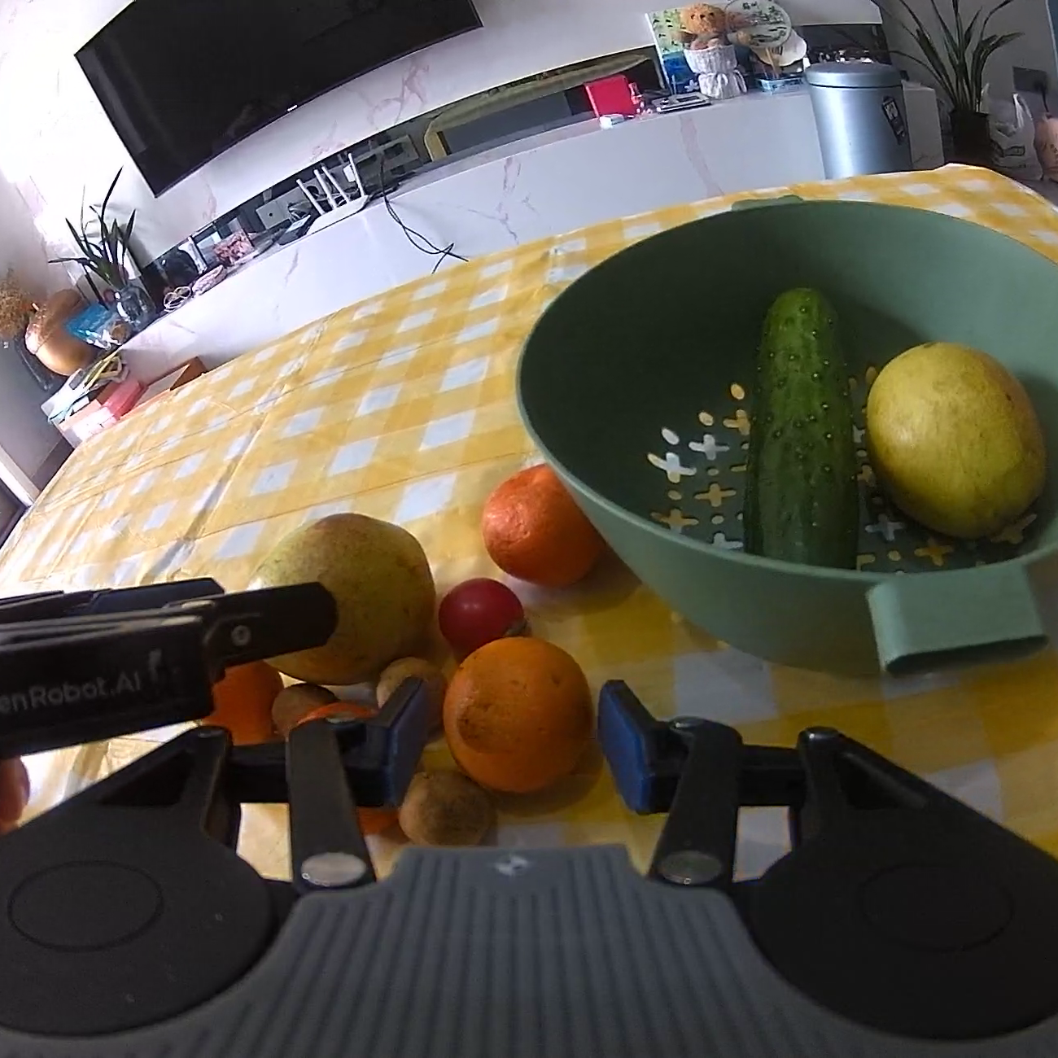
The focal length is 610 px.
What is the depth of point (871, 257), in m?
0.20
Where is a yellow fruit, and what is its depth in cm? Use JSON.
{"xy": [955, 439], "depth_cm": 13.9}
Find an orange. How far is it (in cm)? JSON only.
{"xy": [516, 710], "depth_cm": 13.2}
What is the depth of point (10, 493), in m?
2.08
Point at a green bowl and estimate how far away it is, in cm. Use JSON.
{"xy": [638, 365], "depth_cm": 22.5}
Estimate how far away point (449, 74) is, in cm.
136.9
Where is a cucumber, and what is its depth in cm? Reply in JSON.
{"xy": [801, 490], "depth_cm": 16.1}
